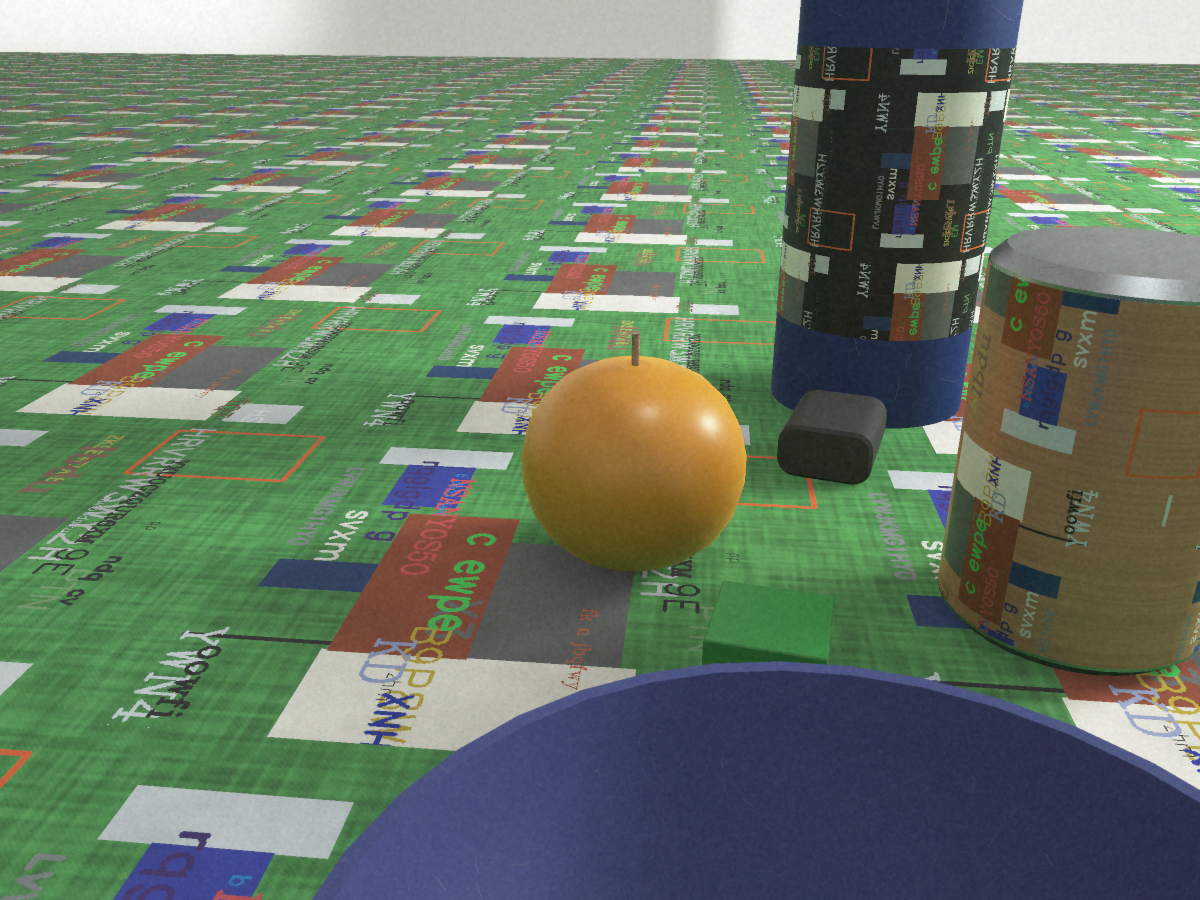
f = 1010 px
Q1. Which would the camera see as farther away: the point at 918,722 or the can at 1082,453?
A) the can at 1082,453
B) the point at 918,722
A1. A

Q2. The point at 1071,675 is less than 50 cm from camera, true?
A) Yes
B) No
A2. A

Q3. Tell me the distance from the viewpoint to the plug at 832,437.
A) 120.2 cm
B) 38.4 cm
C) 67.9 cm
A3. B

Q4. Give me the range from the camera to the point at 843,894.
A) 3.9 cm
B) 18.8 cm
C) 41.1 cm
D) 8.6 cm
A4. B

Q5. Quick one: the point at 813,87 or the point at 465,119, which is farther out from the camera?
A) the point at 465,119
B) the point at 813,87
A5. A

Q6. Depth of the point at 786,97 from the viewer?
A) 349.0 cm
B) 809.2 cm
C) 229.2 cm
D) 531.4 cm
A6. C

